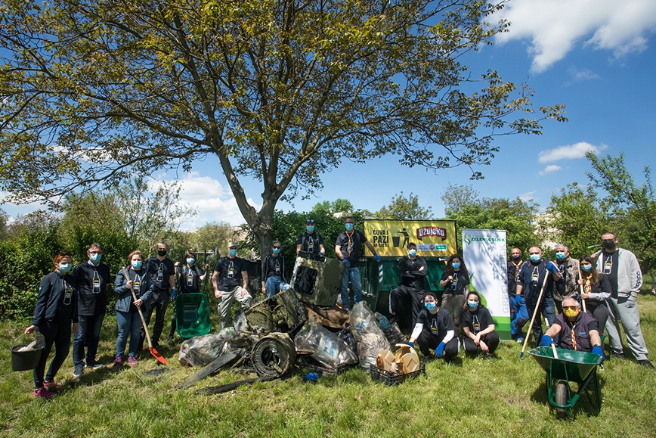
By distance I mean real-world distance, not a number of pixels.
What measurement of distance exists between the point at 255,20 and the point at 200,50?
53.7 inches

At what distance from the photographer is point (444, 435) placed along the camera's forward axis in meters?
3.25

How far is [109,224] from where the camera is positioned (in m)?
13.9

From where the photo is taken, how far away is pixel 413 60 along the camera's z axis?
8.05 m

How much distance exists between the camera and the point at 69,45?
6.76m

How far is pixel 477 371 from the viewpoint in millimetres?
4907

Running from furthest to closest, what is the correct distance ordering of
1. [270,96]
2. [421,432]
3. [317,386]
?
[270,96] > [317,386] > [421,432]

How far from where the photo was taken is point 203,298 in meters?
6.71

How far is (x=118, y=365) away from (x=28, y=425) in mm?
1590

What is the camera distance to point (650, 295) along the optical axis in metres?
16.6

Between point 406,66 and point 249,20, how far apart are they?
11.9 ft

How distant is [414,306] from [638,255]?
54.6 feet

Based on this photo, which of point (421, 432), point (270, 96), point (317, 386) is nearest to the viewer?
point (421, 432)

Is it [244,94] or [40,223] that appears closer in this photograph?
[244,94]

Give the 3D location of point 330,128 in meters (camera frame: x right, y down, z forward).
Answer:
(0.06, -2.06, 7.95)

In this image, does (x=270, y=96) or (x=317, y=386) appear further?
(x=270, y=96)

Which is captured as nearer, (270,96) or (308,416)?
(308,416)

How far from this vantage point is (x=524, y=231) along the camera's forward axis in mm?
15581

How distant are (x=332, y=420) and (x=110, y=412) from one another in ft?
7.58

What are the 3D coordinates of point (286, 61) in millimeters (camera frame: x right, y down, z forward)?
(-1022, -3839, 8545)

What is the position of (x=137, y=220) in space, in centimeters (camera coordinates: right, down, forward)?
(-787, 6, 1446)

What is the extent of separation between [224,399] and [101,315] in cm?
248

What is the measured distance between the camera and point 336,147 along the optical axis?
10974mm
